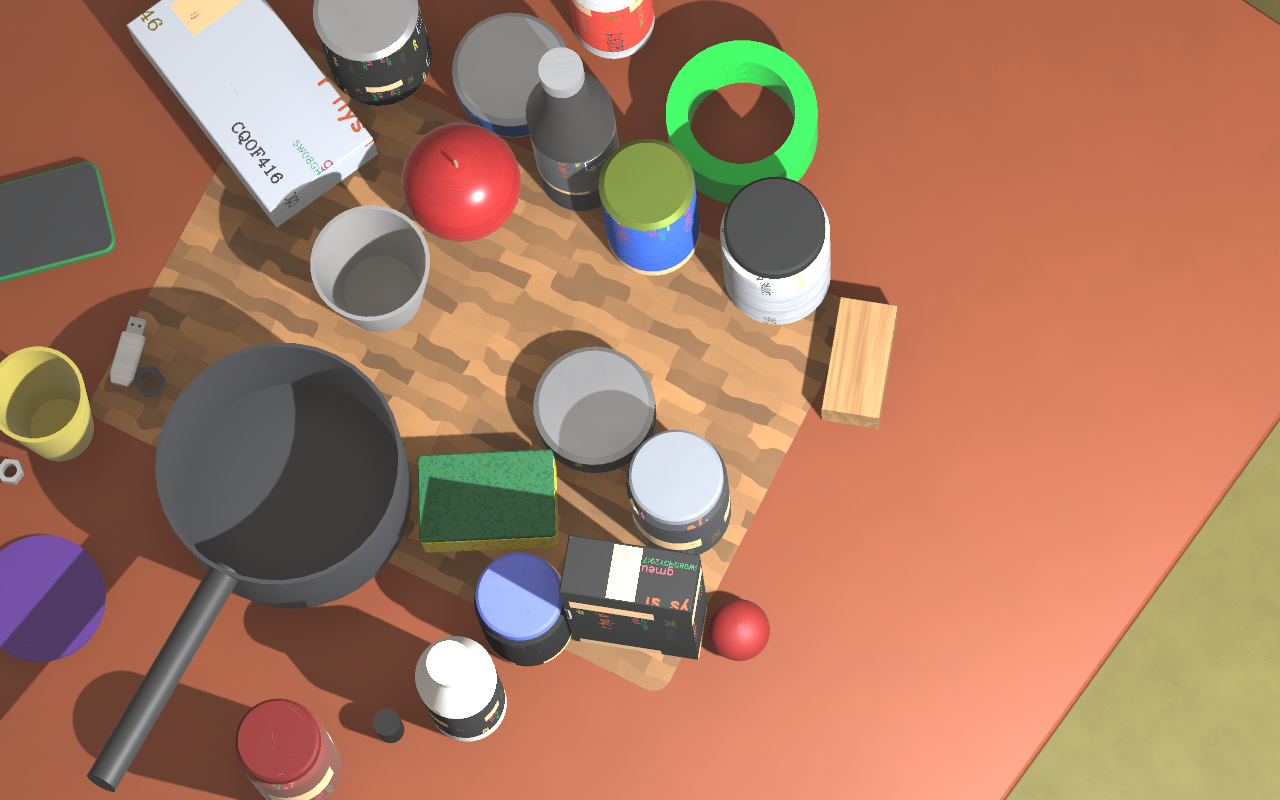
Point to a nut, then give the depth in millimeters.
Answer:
[16, 476], 3123 millimeters

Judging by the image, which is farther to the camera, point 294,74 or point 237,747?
point 294,74

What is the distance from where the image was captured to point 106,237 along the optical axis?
3164mm

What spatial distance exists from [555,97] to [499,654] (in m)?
0.40

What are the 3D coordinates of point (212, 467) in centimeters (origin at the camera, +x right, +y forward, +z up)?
(-30.1, 312.3, -4.8)

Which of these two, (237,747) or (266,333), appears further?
(266,333)

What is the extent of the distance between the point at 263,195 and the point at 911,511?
1.668 ft

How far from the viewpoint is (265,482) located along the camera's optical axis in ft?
10.23

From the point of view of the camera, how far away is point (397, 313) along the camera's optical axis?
3067 mm

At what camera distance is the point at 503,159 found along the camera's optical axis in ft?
10.19

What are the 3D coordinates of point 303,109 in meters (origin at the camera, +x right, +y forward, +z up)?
(-0.239, 3.146, 0.206)

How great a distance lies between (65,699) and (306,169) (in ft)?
1.34

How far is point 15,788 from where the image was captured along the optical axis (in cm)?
307.8

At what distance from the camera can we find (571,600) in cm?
294.3

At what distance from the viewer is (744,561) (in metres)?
3.09

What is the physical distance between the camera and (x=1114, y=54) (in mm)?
3171

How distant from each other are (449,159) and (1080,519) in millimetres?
507

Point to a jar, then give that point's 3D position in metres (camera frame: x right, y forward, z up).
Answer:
[522, 609], at (-0.079, 2.990, -0.141)
